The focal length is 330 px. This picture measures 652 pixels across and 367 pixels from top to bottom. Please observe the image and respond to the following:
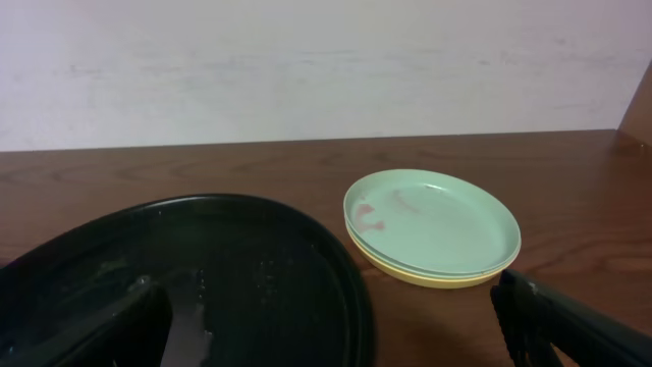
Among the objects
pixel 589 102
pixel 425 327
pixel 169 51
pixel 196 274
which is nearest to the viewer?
pixel 425 327

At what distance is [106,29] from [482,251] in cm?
61.4

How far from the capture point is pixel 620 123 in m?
0.632

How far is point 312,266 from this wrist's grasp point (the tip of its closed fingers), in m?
0.244

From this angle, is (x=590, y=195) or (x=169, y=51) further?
(x=169, y=51)

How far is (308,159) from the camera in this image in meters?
0.553

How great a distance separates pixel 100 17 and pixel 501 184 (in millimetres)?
649

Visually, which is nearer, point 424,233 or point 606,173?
point 424,233

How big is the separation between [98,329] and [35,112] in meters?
0.697

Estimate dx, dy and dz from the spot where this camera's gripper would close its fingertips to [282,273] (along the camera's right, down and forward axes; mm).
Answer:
(-40, 56, 232)

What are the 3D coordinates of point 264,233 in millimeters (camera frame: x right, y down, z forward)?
(-67, 59, 380)

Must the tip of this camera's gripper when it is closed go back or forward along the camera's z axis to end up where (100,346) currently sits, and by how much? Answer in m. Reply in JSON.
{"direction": "back", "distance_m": 0.023}

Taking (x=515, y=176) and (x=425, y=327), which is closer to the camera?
(x=425, y=327)

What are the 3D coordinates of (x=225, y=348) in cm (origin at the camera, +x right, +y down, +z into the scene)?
(-7.7, 13.1, 26.0)

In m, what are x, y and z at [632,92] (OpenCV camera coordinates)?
(0.570, -0.166, 0.604)

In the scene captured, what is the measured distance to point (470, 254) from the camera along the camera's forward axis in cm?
33.6

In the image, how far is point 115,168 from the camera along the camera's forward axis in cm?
54.3

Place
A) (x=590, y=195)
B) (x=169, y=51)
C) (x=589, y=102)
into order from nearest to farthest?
(x=590, y=195)
(x=169, y=51)
(x=589, y=102)

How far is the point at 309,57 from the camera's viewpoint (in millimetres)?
548

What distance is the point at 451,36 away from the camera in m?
0.545

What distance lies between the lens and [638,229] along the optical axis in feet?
1.230

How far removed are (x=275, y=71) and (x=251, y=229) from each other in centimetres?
29.5

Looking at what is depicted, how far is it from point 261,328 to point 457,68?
522mm

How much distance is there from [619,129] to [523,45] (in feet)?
0.903

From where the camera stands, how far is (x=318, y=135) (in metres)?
0.618

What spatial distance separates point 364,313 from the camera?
0.268 metres

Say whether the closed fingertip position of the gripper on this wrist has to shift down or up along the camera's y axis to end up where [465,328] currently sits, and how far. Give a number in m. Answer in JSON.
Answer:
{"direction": "down", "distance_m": 0.087}
